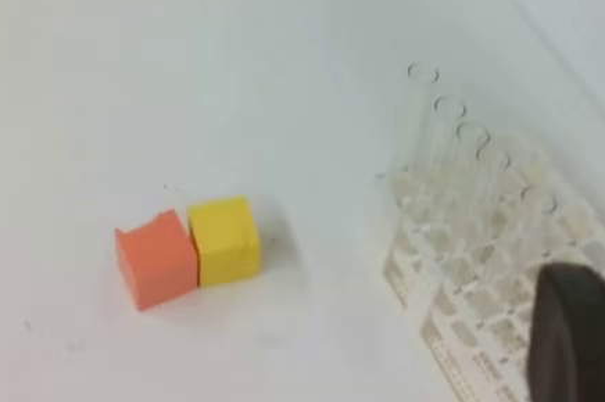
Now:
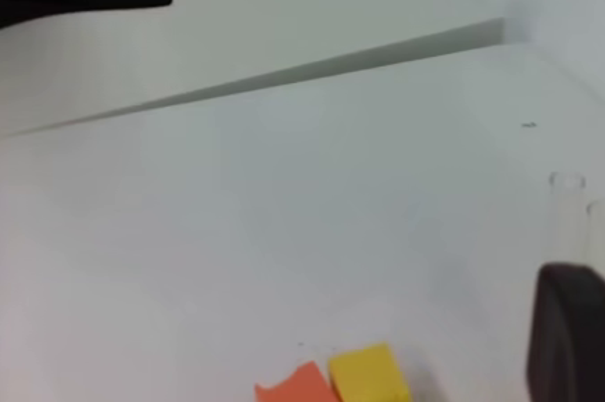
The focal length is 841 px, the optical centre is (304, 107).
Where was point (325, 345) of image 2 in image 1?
[189, 190]
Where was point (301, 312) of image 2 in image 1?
[169, 156]
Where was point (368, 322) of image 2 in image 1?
[232, 170]
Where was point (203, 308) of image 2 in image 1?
[72, 145]
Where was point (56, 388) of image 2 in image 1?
out of view
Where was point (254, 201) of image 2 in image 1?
[133, 40]
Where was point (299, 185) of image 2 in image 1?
[179, 26]
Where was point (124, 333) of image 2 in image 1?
out of view
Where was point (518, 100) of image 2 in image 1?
out of view
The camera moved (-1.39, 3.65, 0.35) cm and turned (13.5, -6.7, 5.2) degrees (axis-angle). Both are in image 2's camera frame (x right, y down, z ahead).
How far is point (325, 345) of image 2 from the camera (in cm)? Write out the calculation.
Same point in image 1: (189, 190)
Lens distortion: small
With the camera's turn undone = (189, 190) rotated by (-13.5, 6.7, -5.2) degrees = (303, 403)
Disparity in y = 403 - 345 = 58 px
Pixels from centre = 403 - 107 = 296 px
Depth = (focal length * move down - pixels from centre * move ahead) / disparity = (841 * 3.65 - 296 * 0.35) / 58 = (3069.65 - 103.6) / 58 = 2966.05 / 58 = 51.1 cm
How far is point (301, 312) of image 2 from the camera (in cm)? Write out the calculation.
Same point in image 1: (169, 156)
Lens distortion: small
With the camera's turn undone = (169, 156) rotated by (-13.5, 6.7, -5.2) degrees = (279, 368)
Disparity in y = 368 - 312 = 56 px
Pixels from centre = 368 - 107 = 261 px
Depth = (focal length * move down - pixels from centre * move ahead) / disparity = (841 * 3.65 - 261 * 0.35) / 56 = (3069.65 - 91.35) / 56 = 2978.3 / 56 = 53.2 cm
